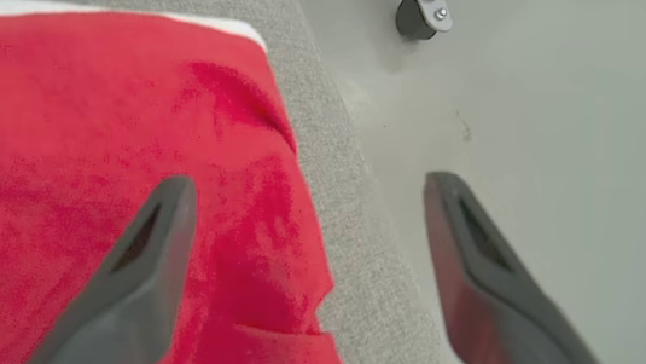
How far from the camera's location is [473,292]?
0.083m

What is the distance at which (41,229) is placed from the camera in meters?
0.162

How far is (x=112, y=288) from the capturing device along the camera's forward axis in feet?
0.273

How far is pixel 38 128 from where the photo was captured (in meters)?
0.165

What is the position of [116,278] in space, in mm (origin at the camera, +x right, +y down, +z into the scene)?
(-30, 14, 85)

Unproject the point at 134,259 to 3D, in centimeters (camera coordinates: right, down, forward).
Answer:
(-2.9, 1.2, 9.0)

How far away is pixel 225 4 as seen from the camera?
0.247 meters

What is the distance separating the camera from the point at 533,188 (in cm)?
78.2

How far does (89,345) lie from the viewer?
0.075 metres

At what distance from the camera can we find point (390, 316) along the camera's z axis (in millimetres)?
236

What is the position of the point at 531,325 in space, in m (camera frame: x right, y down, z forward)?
(0.026, 0.018, 0.077)

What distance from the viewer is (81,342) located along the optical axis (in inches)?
2.93
